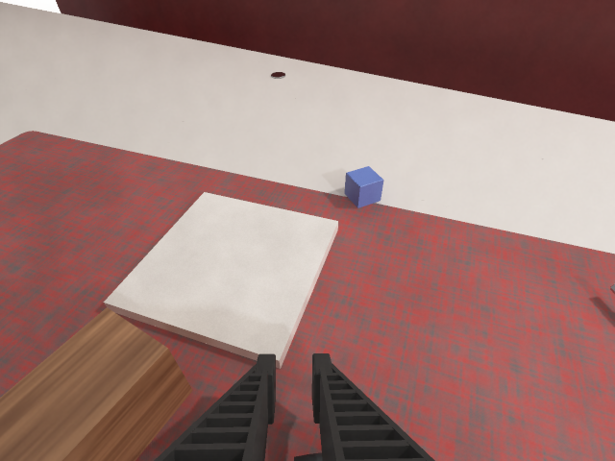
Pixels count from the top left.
(1) Is the gripper more to the left than the tile near (230, 276) is?
A: No
B: Yes
Solution: A
(2) Relative to the gripper, how far over to the left or right is the coin near (278, 75)?
A: 0.8 inches to the right
B: 0.8 inches to the left
Solution: B
(3) In which lateral direction, left or right, does the block near (363, 186) sit relative to the gripper?
A: right
B: left
Solution: A
(4) In the direction the gripper is pointing, how far off is the coin near (278, 75)?
A: 6.8 inches
B: 3.4 inches
C: 13.4 inches
Solution: C
(5) Give the distance from the end effector fingertips to the spot at pixel (350, 322).
A: 0.6 inches
B: 2.2 inches
C: 1.2 inches
Solution: B
